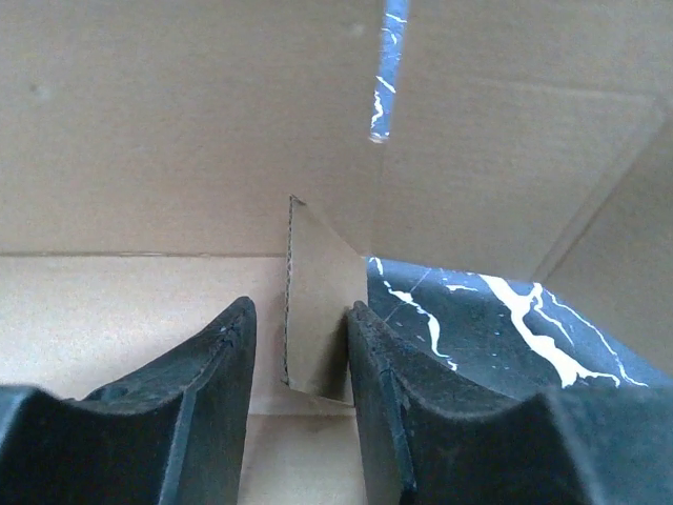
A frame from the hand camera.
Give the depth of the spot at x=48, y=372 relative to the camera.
It's roughly 0.151 m from the lens.

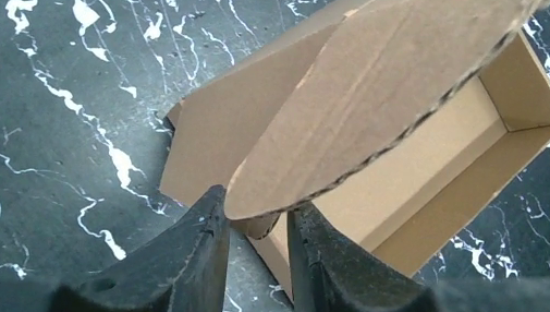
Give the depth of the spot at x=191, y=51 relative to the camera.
It's roughly 0.346 m from the lens.

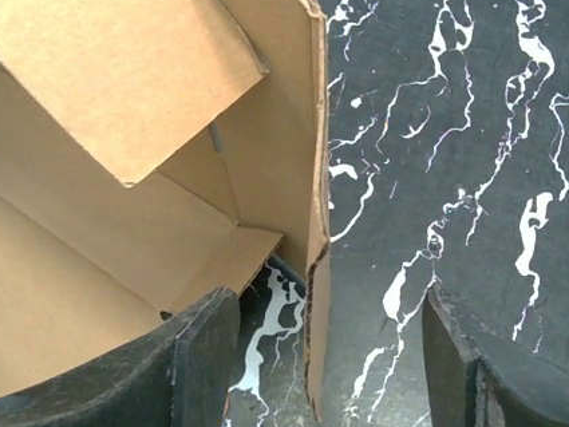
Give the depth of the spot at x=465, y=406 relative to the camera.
It's roughly 0.084 m from the lens.

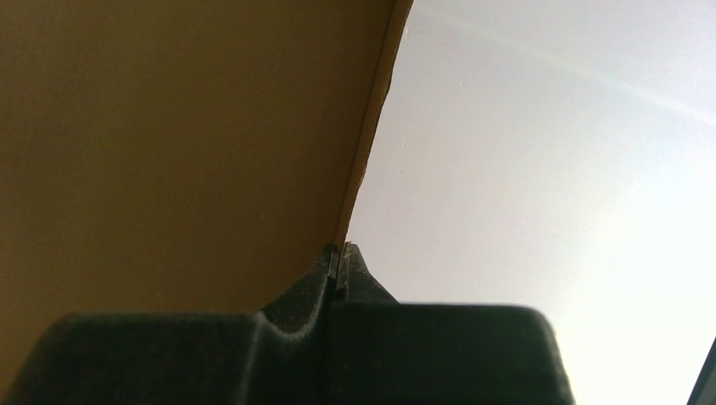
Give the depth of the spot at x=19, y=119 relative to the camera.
It's roughly 0.180 m from the lens.

